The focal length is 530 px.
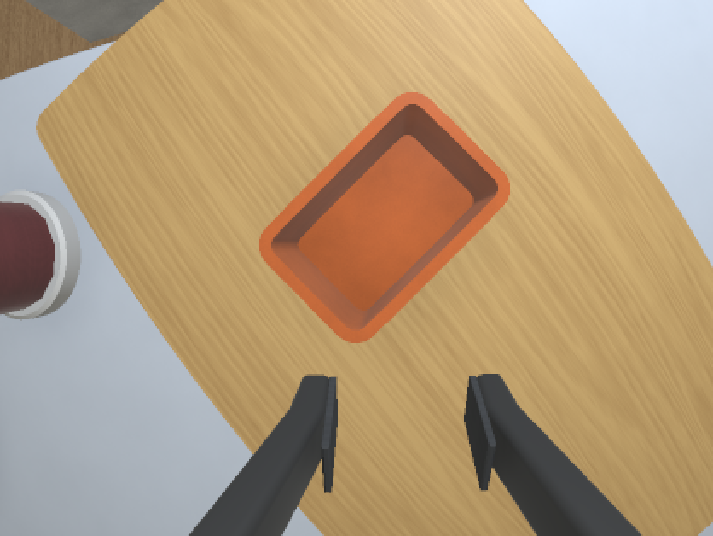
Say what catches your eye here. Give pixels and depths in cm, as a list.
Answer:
- bin (384, 217): 30.9 cm

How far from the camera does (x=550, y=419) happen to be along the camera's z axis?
31.2cm

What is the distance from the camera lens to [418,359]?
1.034 feet

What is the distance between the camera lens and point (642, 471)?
0.309 meters

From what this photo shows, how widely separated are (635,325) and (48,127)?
1.392 ft

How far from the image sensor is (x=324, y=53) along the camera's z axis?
0.310m

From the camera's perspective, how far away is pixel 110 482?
33.5 centimetres

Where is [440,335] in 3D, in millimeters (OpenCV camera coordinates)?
(51, 41, 314)

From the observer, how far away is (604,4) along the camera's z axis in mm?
297

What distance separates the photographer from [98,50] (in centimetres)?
32.0

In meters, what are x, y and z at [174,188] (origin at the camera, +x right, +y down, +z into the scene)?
(-0.116, -0.050, 0.320)

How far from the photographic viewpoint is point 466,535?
0.319m
